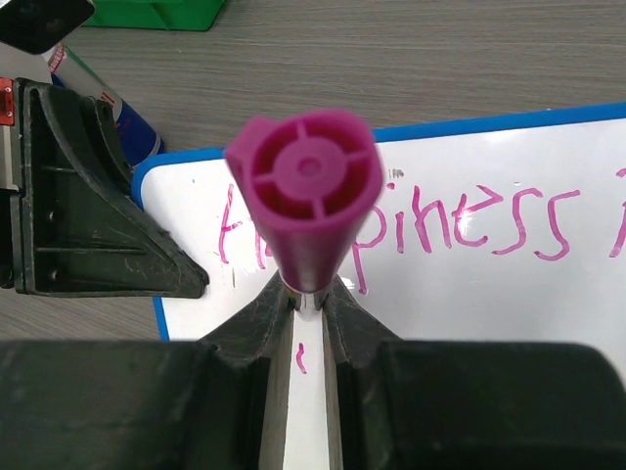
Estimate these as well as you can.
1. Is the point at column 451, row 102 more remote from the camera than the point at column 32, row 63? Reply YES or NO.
YES.
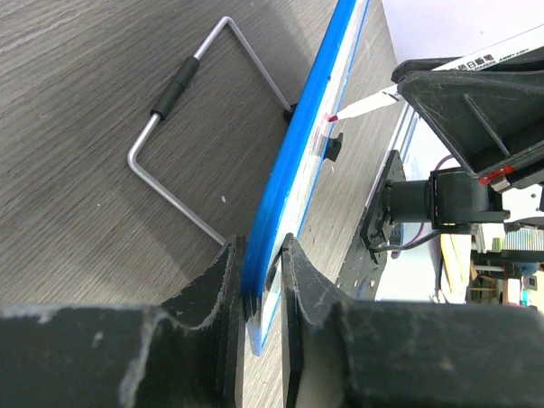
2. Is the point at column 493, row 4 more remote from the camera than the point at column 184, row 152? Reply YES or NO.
YES.
